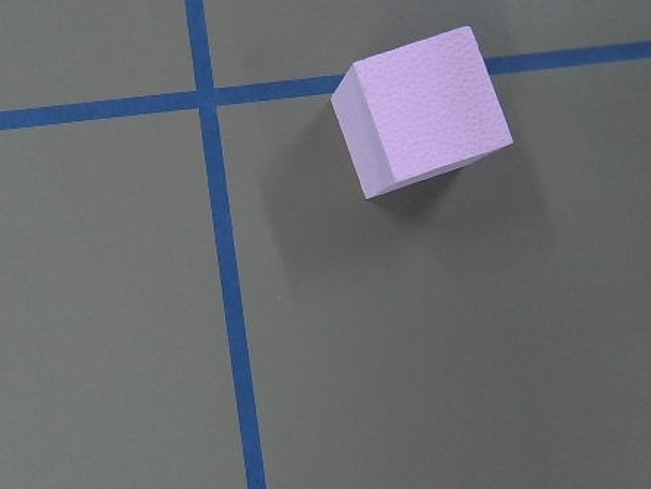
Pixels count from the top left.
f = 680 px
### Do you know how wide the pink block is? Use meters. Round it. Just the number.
0.08

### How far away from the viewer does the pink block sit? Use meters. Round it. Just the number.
0.31

